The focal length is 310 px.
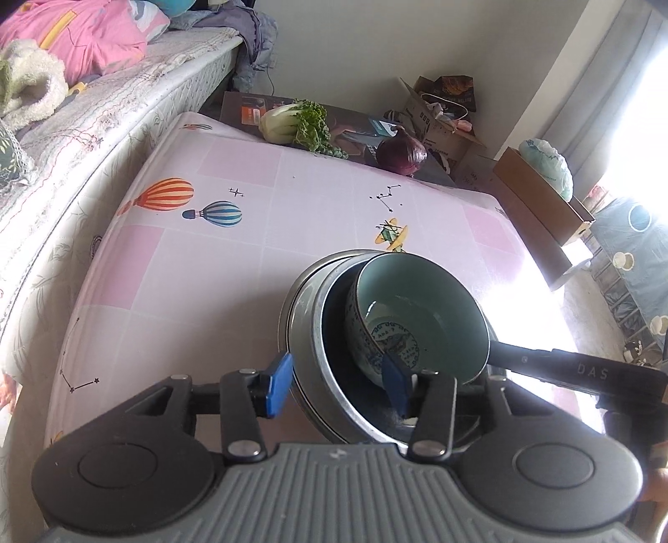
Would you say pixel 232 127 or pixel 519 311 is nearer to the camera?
pixel 519 311

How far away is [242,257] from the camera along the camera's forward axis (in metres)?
0.280

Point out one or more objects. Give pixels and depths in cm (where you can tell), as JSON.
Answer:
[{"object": "bed", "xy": [84, 125]}, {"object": "pale blue ceramic bowl", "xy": [422, 301], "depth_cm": 25.5}, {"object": "pink tablecloth", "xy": [209, 272], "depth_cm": 25.8}, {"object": "red onion", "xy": [401, 153], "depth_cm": 54.4}, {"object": "bok choy", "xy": [292, 123], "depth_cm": 48.5}, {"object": "cardboard box", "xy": [539, 196], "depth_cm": 85.0}]

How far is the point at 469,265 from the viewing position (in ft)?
1.302

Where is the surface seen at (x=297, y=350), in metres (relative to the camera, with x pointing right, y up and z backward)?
(-0.025, -0.041, -0.189)

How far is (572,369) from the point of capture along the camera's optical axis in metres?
0.141

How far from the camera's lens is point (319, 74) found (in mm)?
1447

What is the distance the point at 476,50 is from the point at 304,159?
1709 millimetres

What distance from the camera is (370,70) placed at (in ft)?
4.742

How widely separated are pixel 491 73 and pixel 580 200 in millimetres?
843

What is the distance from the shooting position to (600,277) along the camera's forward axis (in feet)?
5.890

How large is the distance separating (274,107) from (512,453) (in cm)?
77.6

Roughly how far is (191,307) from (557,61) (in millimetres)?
1672

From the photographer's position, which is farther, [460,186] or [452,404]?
[460,186]

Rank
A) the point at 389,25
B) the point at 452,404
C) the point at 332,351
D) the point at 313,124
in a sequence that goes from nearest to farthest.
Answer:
the point at 452,404
the point at 332,351
the point at 313,124
the point at 389,25

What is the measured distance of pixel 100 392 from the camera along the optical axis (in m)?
0.162

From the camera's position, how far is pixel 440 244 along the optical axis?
1.319 ft

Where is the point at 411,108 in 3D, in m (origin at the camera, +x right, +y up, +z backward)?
(0.431, 1.021, -1.565)
